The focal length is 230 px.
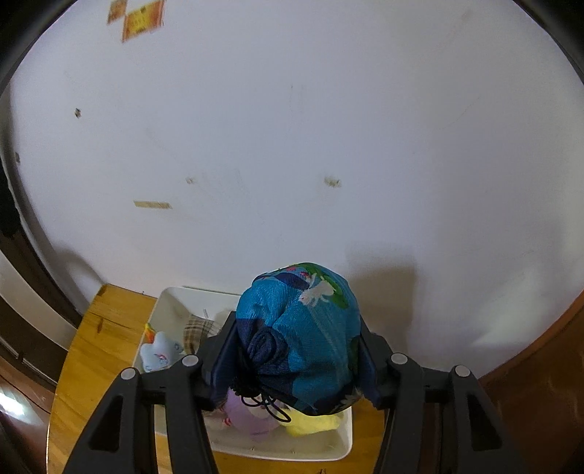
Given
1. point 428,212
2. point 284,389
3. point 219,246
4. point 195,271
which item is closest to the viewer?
point 284,389

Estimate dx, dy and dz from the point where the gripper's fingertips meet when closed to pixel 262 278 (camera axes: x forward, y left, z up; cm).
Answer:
(-2.8, 1.6, 2.6)

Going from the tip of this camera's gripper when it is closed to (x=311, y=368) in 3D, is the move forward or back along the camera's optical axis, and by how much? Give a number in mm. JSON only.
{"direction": "back", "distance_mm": 51}

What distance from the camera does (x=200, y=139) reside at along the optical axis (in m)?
0.192

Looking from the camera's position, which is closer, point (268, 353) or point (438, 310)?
point (268, 353)

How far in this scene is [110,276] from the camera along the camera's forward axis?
1.264 feet

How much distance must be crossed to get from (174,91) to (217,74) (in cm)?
4.9

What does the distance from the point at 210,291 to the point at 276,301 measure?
0.303 meters

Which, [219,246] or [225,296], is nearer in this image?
[219,246]

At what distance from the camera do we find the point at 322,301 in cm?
8.7

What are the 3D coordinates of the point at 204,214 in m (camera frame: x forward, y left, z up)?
(0.256, 0.109, 0.049)

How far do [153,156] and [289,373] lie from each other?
0.260 m

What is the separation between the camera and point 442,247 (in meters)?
0.251

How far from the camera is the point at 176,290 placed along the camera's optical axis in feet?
1.110

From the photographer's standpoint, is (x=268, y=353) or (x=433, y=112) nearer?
(x=268, y=353)

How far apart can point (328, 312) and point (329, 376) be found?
26 mm

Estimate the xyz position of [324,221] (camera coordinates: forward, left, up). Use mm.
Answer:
(247, -34, 38)

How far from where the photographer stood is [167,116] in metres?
0.172

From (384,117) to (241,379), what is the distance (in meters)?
0.222

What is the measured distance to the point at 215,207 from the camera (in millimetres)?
248

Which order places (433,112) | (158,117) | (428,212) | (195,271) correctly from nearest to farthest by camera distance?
(433,112) < (158,117) < (428,212) < (195,271)

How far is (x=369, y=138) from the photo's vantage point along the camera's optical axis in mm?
179

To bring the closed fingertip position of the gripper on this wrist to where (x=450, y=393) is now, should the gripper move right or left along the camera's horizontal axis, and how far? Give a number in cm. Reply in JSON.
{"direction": "right", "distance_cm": 5.3}

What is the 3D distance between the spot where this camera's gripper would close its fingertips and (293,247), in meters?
0.155

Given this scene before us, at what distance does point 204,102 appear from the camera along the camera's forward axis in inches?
6.50

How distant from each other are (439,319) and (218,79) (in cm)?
50.7

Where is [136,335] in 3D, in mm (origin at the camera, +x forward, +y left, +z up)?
(336, 307, -158)
